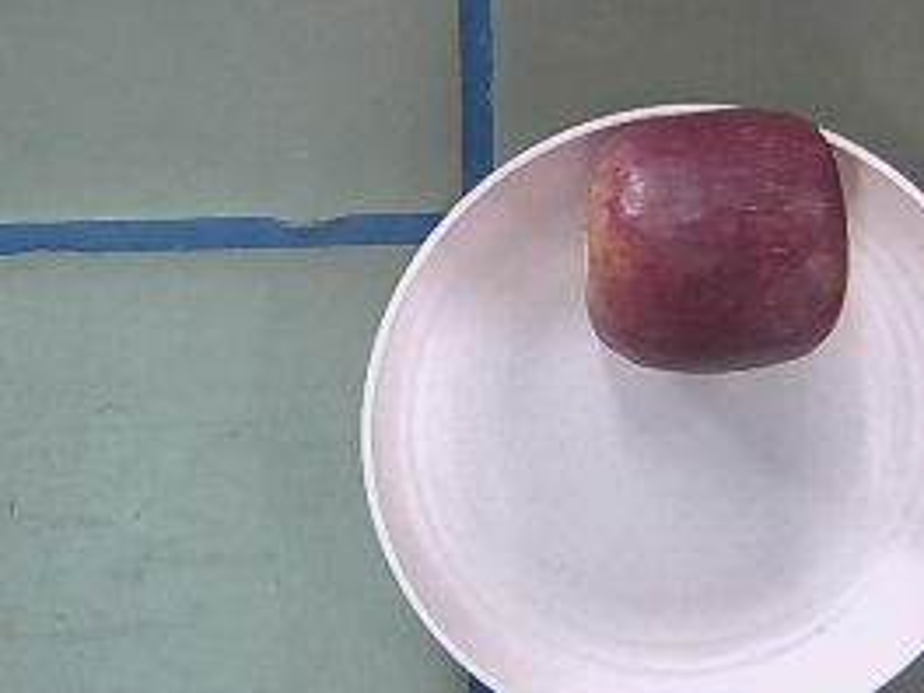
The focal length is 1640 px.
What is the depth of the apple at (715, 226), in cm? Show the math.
Actual span ~ 7.2 cm
Opposite edges: (715, 110), (715, 372)
Span in the image = 372 - 110 = 262 px
Depth = focal length * actual span / span in the image = 1640 * 7.2 / 262 = 45.1 cm
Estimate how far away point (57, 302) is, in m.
0.515
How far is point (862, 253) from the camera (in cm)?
49.7
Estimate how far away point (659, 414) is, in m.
0.513
